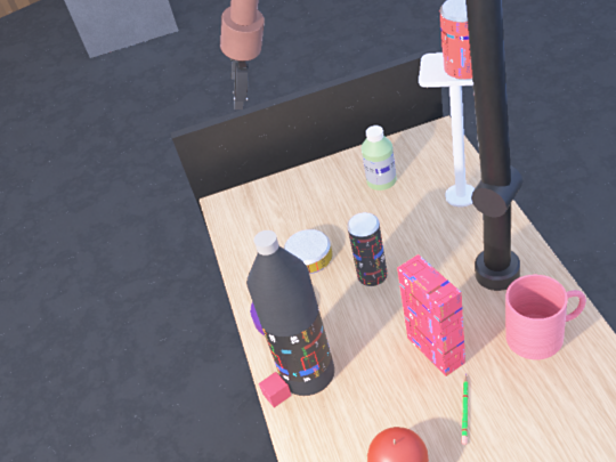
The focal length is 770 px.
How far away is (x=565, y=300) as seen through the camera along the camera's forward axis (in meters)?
1.121

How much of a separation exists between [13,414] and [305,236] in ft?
3.896

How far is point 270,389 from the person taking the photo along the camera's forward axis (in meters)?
1.181

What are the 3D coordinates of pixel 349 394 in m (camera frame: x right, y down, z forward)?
(0.064, 0.252, 1.189)

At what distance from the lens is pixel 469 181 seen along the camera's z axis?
1471 millimetres

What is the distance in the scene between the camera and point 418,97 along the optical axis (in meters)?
1.651

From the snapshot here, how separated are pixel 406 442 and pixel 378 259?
0.348 meters

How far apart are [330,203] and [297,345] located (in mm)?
451

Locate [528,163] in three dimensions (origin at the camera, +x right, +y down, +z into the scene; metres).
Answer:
(0.703, -0.214, 2.452)

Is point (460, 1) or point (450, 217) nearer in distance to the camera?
point (460, 1)

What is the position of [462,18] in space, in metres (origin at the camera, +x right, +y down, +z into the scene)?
(0.227, -0.312, 1.139)

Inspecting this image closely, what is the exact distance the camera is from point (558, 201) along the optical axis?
2315 millimetres

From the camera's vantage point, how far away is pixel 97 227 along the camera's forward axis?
261.1 cm

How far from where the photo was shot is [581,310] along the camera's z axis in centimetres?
117.2

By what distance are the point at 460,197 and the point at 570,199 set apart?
1015mm

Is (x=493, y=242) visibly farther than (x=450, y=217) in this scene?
No

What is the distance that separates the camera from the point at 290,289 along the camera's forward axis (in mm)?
1037

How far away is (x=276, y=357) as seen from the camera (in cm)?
114.9

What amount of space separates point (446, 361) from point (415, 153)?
1.759ft

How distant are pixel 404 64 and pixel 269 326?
0.733m
